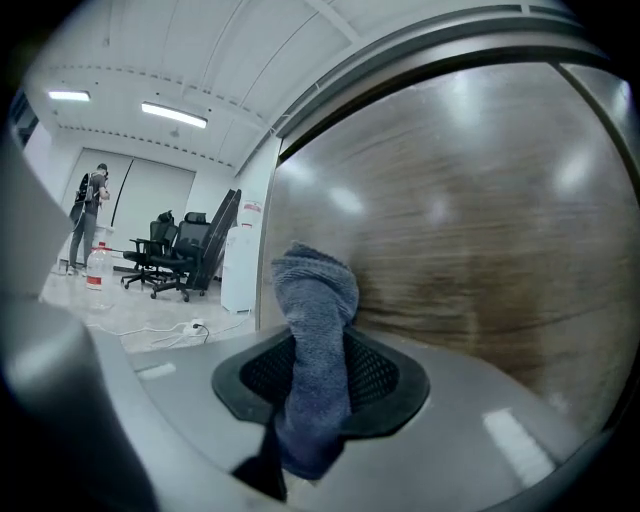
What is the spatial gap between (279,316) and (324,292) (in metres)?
0.10

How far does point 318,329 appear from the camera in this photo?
0.269 feet

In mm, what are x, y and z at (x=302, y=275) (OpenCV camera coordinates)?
(-14, 14, 92)

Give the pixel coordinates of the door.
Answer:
(481, 220)

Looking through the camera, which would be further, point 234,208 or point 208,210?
point 208,210

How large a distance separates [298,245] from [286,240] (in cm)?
7.4

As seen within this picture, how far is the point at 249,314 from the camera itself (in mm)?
1276

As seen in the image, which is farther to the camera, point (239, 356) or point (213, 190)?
point (213, 190)

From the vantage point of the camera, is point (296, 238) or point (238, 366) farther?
point (296, 238)

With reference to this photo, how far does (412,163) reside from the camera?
3.23 inches

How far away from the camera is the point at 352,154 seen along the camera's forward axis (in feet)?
0.39

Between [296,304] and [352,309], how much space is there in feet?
0.13

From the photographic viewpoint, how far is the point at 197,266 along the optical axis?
1.47m

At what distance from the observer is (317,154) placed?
0.15 meters

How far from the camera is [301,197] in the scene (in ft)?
0.52

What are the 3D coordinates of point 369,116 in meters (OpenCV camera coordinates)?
(0.042, -0.129, 0.109)

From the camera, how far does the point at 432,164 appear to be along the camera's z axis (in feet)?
0.24

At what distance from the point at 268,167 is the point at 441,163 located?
2187 mm
